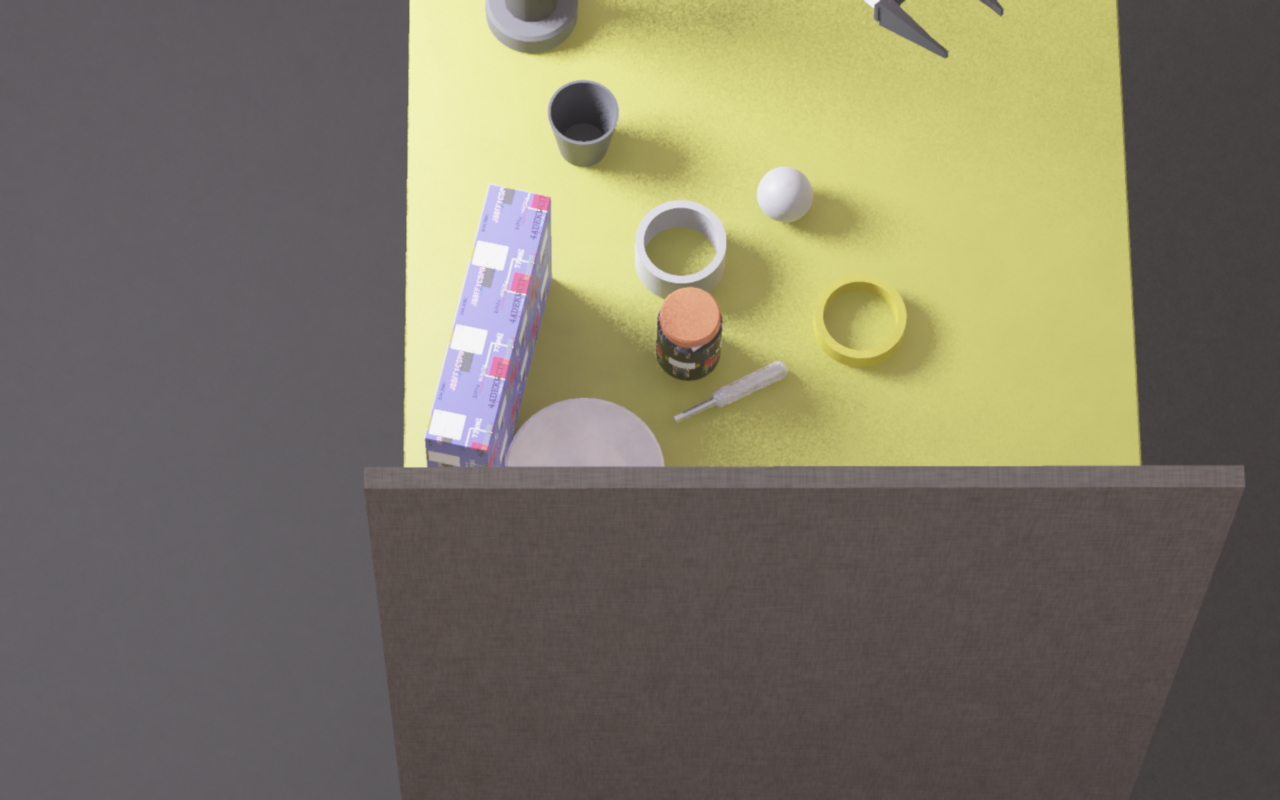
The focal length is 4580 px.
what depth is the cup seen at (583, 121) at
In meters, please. 4.71 metres
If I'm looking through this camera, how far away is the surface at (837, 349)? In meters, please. 4.60 metres
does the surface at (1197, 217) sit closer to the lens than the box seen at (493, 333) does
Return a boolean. False
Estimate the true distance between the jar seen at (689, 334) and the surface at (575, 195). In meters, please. 0.25 metres
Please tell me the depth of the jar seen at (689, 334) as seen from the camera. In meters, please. 4.53 metres
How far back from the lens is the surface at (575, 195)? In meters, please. 4.69 metres
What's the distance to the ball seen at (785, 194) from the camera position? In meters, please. 4.63 metres
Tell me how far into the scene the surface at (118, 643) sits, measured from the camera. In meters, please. 5.49 metres
